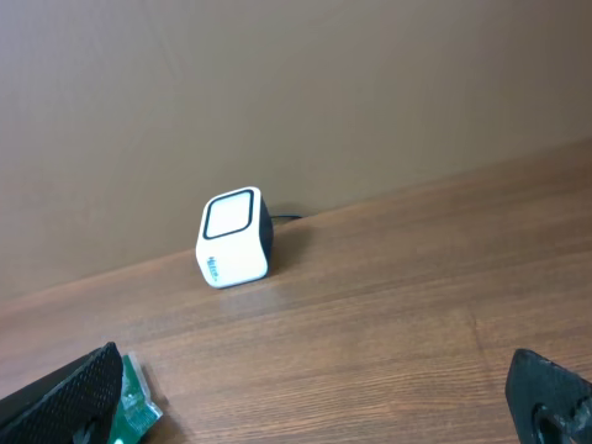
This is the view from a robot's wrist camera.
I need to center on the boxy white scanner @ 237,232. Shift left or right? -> left
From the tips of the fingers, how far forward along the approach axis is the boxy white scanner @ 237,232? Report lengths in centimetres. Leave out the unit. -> 38
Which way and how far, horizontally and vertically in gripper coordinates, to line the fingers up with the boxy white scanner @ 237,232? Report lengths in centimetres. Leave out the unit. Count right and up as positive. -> (-10, -15)
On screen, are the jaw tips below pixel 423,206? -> yes
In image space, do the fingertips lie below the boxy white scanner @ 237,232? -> yes
